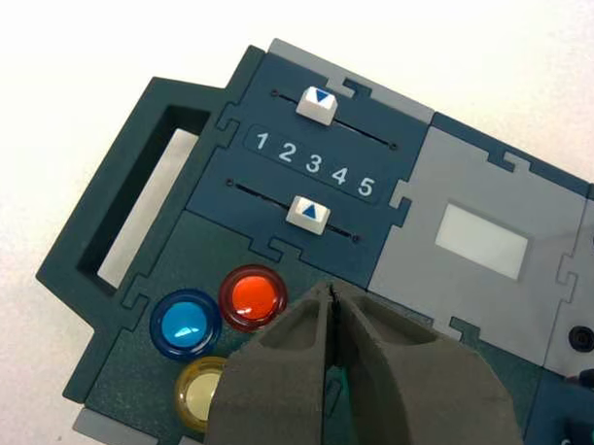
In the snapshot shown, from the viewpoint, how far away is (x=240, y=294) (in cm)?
19.3

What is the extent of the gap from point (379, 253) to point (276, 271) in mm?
53

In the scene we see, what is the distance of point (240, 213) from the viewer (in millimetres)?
209

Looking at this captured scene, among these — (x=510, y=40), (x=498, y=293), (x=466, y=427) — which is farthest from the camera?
(x=510, y=40)

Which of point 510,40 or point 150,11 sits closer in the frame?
point 150,11

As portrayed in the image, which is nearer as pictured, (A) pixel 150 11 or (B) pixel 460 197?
(B) pixel 460 197

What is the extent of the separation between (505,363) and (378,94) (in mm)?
155

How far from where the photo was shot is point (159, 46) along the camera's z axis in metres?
0.32

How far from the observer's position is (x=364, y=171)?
8.69 inches

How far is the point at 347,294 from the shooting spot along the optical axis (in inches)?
4.88

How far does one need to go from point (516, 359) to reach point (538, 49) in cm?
28.0

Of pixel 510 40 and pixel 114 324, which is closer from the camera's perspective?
pixel 114 324

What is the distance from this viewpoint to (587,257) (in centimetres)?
22.4

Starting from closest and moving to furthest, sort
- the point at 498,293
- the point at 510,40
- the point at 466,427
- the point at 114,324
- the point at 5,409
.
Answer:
the point at 466,427 → the point at 114,324 → the point at 498,293 → the point at 5,409 → the point at 510,40

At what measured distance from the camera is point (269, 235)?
0.682 feet

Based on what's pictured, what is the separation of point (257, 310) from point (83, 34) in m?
0.26

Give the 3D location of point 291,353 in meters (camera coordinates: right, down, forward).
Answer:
(-0.001, 0.027, 0.085)

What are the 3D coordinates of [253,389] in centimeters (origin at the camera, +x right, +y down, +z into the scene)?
(-0.8, 2.9, 7.2)

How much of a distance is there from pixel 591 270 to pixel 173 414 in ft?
0.74

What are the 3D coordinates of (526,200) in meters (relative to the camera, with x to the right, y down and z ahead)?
(0.126, -0.012, 0.228)

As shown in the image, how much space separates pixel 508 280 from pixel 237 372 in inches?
7.30

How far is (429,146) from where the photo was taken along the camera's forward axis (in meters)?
0.23

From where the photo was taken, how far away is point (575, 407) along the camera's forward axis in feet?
0.67
